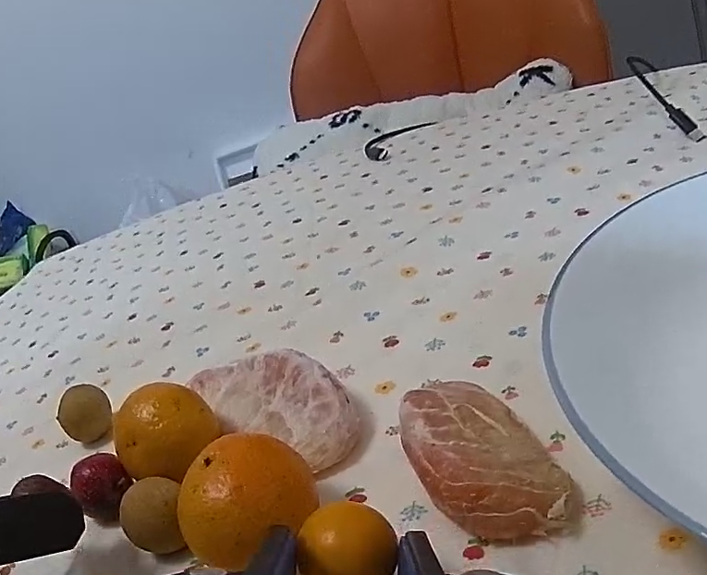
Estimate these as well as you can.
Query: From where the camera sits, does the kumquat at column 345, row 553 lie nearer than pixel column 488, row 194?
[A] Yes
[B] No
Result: A
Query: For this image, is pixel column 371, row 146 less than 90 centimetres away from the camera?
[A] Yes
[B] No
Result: A
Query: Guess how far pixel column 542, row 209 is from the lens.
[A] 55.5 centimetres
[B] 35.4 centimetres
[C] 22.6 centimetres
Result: B
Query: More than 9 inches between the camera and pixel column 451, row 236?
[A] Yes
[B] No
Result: A
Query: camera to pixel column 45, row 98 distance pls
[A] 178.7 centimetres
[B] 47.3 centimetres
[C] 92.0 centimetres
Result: A
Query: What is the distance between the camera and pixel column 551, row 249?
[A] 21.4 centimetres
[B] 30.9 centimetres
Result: B
